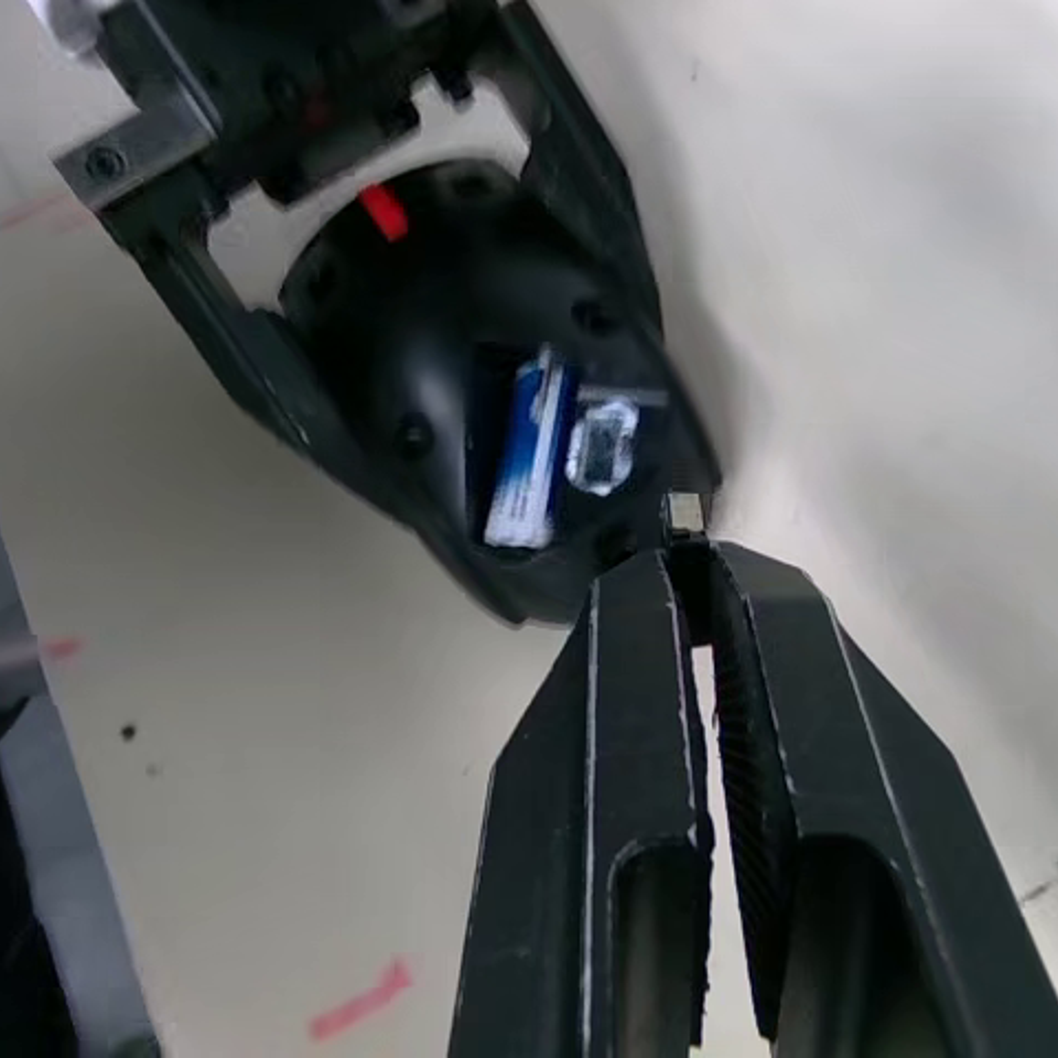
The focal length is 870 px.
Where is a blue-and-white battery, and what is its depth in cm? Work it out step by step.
Pixel: (521, 512)
Opposite edges: (516, 546), (554, 353)
Size in the image = √((554 − 516)² + (546 − 353)²) = 197 px
True size ≈ 3.7 cm
Distance = focal length × true size / size in the image = 870 × 3.7 / 197 = 16.3 cm
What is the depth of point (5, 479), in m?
0.206
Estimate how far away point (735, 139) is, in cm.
20.8
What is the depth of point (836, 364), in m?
0.187
